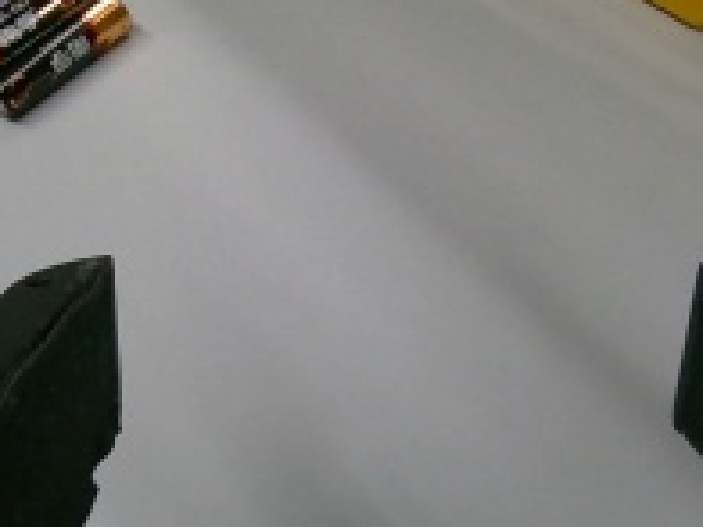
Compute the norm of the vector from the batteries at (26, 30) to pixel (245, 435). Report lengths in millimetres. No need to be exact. Approximately 143 mm
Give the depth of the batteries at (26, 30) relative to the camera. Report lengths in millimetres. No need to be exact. Approximately 228 mm
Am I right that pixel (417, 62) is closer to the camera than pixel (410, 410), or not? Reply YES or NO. NO
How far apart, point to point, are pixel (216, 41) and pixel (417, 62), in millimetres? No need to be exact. Approximately 64 mm
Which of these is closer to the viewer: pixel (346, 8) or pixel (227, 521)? Pixel (227, 521)
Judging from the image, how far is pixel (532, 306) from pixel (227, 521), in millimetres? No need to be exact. Approximately 85 mm
